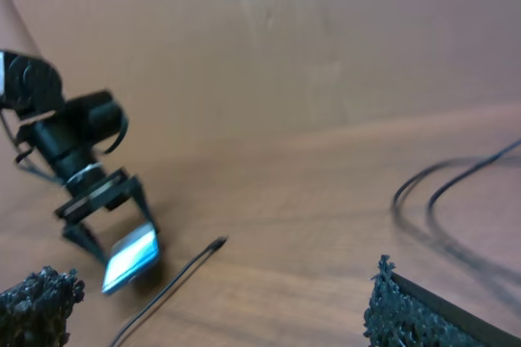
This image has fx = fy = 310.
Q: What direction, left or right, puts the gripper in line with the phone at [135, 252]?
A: left
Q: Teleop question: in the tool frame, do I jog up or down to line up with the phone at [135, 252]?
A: down
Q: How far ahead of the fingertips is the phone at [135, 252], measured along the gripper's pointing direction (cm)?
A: 23.8 centimeters
